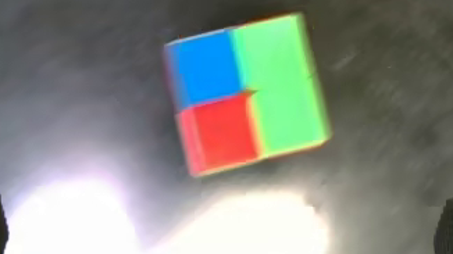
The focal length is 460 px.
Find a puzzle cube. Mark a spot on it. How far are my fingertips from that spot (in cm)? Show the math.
Where the fingertips would meet: at (222, 201), depth ≈ 9.9 cm
Puzzle cube: at (241, 68), depth ≈ 18.2 cm
Forward = object depth - fingertip depth = 18.2 - 9.9 = 8.3 cm
Right of the fingertips ≈ 0.8 cm
Down from the fingertips ≈ -2.8 cm
Total distance = √(forward² + right² + down²) = √(8.3² + 0.8² + (-2.8)²) = 8.8 cm
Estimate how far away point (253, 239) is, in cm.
21.6
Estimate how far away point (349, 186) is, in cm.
21.8
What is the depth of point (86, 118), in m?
0.22
